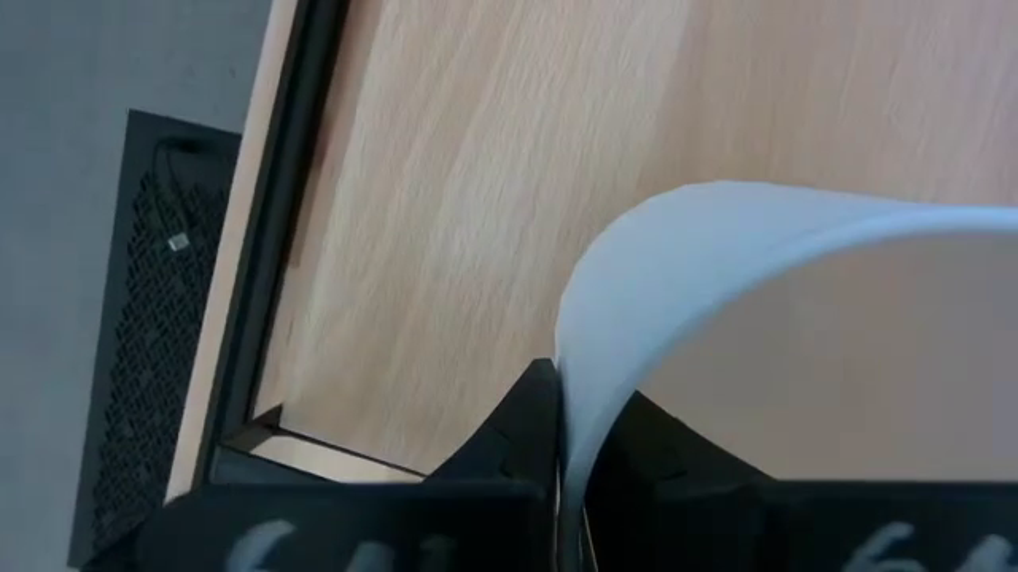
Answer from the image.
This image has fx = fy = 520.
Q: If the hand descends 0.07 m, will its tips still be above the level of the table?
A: No.
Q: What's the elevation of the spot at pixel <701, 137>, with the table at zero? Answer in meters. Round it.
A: About 0.00 m.
